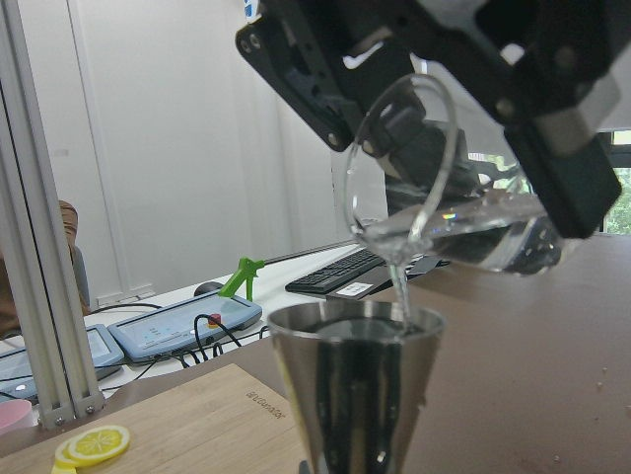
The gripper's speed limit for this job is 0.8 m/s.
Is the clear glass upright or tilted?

The clear glass is tilted.

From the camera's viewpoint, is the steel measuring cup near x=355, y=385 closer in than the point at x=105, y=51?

yep

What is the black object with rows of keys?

It is a keyboard.

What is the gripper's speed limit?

The gripper's speed limit is 0.8 m/s.

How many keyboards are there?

There is one keyboard.

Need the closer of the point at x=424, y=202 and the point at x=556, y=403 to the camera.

the point at x=424, y=202

